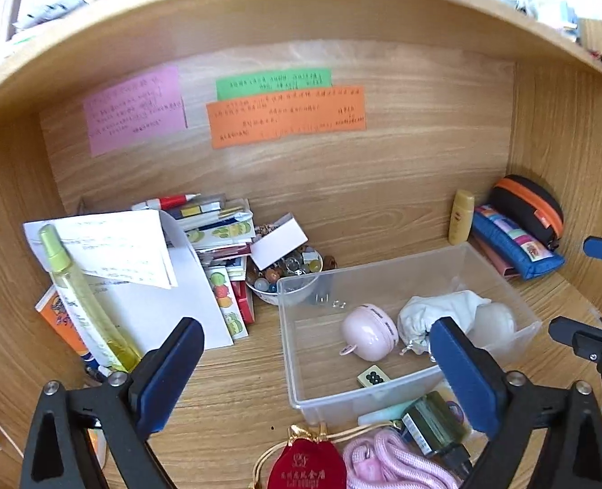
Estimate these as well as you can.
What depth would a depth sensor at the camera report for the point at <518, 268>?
318 mm
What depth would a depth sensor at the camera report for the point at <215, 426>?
235 mm
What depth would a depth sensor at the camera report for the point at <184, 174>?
340 mm
